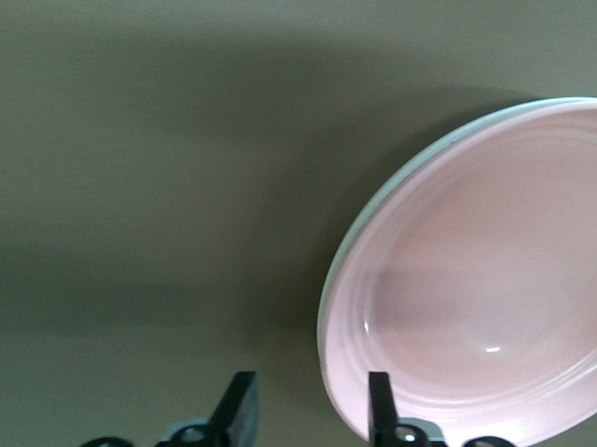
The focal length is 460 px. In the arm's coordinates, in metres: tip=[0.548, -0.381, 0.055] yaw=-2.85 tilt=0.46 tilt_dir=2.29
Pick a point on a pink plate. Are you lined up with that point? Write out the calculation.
Pink plate: at (520, 273)
Going straight down, the gripper lands at: (292, 301)
Error right in the image ≈ 0.111 m
Error up in the image ≈ 0.003 m
Image right, in the arm's axes = (cos(yaw), sin(yaw)) = (cos(-2.85), sin(-2.85)) = (-0.958, -0.287)
Image up, in the arm's axes = (-sin(yaw), cos(yaw)) = (0.287, -0.958)
Move = error right · image right + error up · image up = 0.111 · (-0.958, -0.287) + 0.003 · (0.287, -0.958) = (-0.105, -0.035) m
Target = tip + move = (0.548, -0.381) + (-0.105, -0.035) = (0.443, -0.416) m
Length of the move = √((-0.105)² + (-0.035)²) = 0.111 m
Lined up (within 0.02 m)? 0.111 ≥ 0.02, so no
